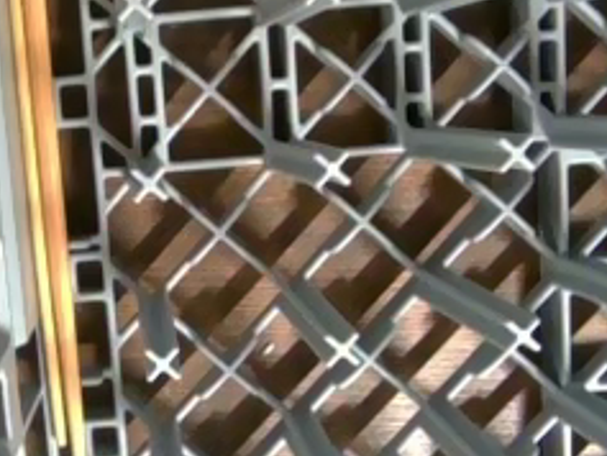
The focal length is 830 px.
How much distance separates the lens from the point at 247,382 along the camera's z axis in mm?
330

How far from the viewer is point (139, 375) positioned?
33.0 centimetres

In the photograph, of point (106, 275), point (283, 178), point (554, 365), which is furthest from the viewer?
point (554, 365)

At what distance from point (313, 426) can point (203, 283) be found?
0.225ft

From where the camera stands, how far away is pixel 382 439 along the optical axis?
36.2 centimetres

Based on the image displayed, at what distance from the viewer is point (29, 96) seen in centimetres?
29.1

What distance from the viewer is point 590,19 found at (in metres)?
0.339

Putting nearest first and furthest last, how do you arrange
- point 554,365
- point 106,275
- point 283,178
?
point 106,275, point 283,178, point 554,365

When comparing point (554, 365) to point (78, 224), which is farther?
point (554, 365)

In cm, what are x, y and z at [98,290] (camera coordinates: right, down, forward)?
(-7.8, 2.4, 31.4)

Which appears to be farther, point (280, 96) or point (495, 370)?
point (495, 370)

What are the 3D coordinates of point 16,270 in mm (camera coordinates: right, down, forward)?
(-95, 14, 265)

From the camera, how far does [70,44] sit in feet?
0.993

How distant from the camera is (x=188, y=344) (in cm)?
33.6

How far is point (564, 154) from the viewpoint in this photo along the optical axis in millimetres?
341

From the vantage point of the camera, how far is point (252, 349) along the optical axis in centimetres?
33.7

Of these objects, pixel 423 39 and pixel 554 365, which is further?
pixel 554 365

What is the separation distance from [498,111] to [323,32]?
7.3cm

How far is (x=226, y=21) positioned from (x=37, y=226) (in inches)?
4.11

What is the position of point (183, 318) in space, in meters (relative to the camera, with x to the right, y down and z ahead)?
(-0.049, 0.037, 0.337)

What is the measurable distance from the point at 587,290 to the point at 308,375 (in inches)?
4.19

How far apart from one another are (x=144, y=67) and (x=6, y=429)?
0.140 m

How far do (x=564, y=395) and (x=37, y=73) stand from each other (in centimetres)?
23.5
